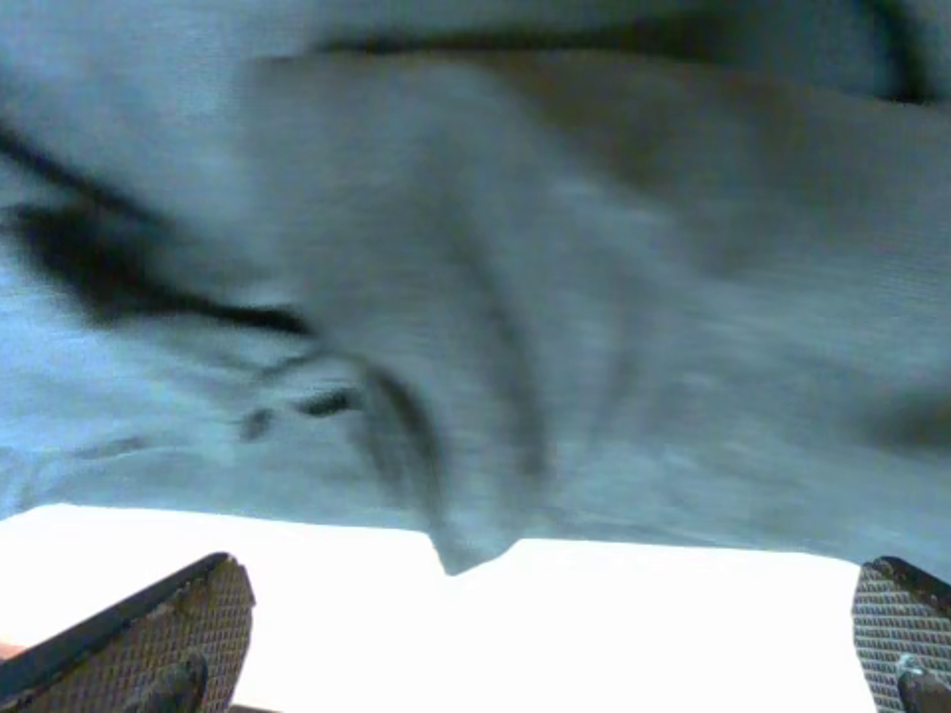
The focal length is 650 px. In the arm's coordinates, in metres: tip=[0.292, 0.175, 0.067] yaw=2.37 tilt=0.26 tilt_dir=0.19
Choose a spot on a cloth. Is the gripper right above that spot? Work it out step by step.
Cloth: at (492, 298)
Where the gripper would land: (597, 323)
Error right in the picture ≈ -0.023 m
Error up in the picture ≈ 0.010 m
Picture right, in the arm's axes = (cos(yaw), sin(yaw)) = (cos(2.37), sin(2.37)) = (-0.717, 0.697)
Picture up, in the arm's axes = (-sin(yaw), cos(yaw)) = (-0.697, -0.717)
Move = error right * picture right + error up * picture up = -0.023 * (-0.717, 0.697) + 0.010 * (-0.697, -0.717) = (0.010, -0.023) m
Goal = tip + move = (0.292, 0.175) + (0.010, -0.023) = (0.302, 0.152) m
Distance to move = sqrt(0.010^2 + (-0.023)^2) = 0.025 m
Lined up (within 0.02 m)? 0.025 >= 0.02, so no
